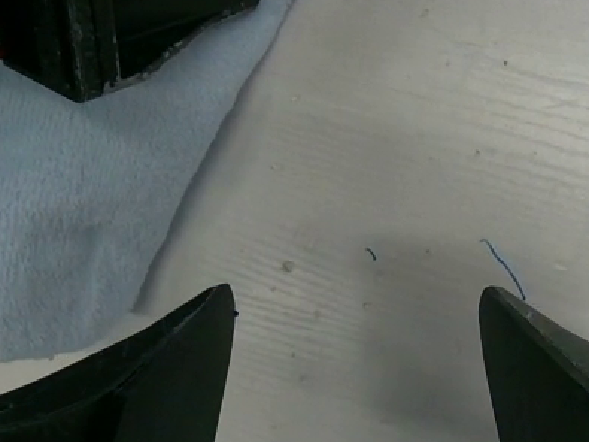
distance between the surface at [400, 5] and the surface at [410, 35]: 11 mm
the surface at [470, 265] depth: 186 mm
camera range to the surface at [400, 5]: 196 mm
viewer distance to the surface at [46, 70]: 141 mm
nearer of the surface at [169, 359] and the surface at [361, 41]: The surface at [169, 359]
